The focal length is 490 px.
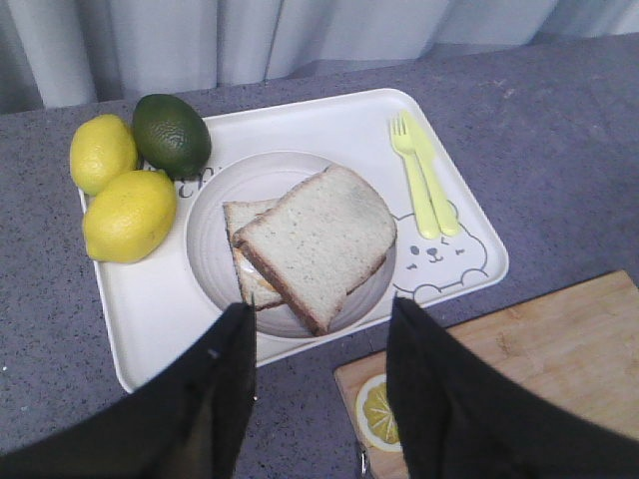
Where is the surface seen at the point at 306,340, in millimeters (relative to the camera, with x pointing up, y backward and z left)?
(-105, -416, 12)

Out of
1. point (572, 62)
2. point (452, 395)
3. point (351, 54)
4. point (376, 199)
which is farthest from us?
point (572, 62)

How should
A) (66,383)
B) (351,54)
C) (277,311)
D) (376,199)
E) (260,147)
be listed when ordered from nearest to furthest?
(66,383)
(277,311)
(376,199)
(260,147)
(351,54)

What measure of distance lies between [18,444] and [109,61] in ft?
1.20

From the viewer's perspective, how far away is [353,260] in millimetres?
428

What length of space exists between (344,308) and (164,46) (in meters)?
0.31

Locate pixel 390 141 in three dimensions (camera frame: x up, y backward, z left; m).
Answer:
(0.087, -0.558, -0.080)

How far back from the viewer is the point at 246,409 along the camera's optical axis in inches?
4.10

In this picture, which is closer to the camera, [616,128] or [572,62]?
[616,128]

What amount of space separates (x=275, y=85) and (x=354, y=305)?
285mm

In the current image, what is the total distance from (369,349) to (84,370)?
9.15 inches

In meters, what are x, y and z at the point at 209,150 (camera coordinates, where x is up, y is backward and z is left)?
(0.064, -0.468, 0.106)

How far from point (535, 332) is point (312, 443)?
0.23 meters

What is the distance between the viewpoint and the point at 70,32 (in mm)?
445

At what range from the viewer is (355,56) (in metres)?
0.65

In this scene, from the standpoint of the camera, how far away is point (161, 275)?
1.414 feet

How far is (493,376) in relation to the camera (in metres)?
0.08

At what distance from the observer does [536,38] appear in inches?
28.72

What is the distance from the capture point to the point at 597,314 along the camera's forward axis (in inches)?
18.76

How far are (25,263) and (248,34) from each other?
0.30 m

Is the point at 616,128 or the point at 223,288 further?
the point at 616,128

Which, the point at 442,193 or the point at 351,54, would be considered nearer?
the point at 442,193

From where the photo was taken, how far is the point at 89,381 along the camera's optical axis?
37.9cm
